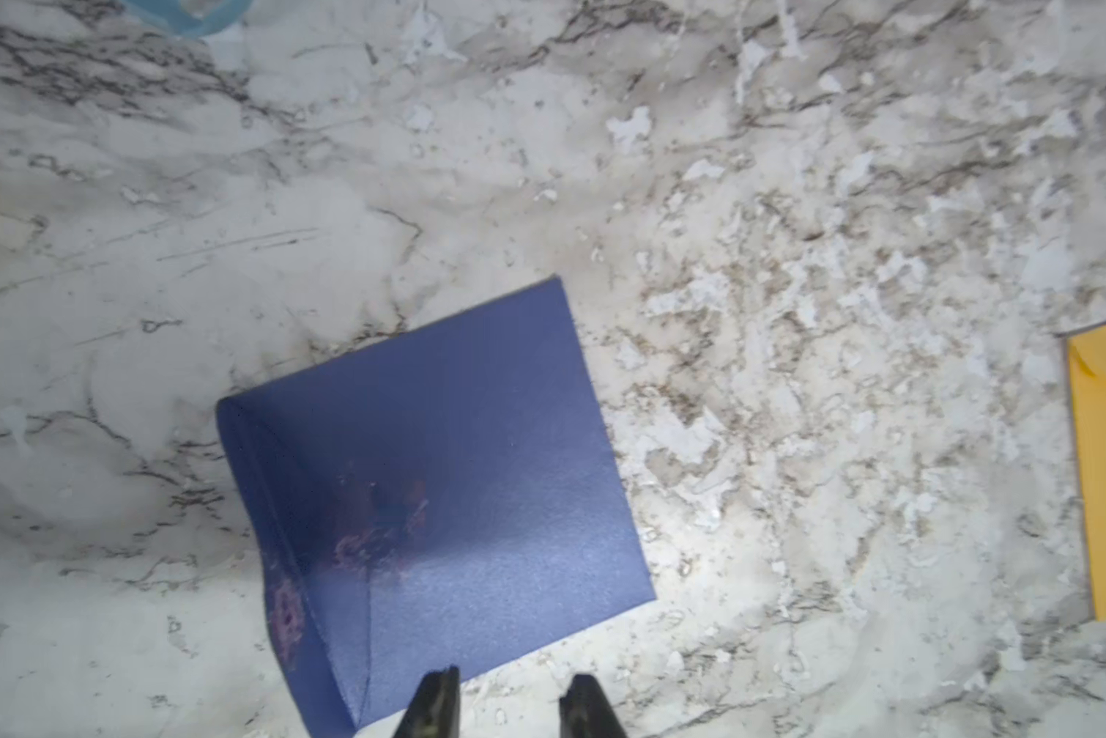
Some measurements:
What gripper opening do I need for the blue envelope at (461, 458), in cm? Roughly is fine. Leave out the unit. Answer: 12
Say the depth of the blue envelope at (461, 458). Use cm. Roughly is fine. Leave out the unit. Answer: 16
